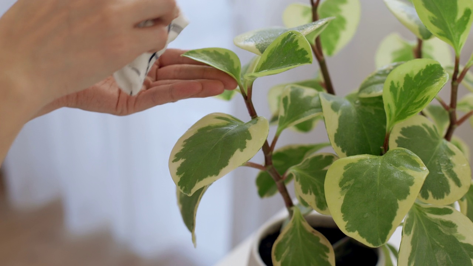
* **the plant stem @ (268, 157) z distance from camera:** 21.1 inches
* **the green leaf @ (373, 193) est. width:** 2.9 inches
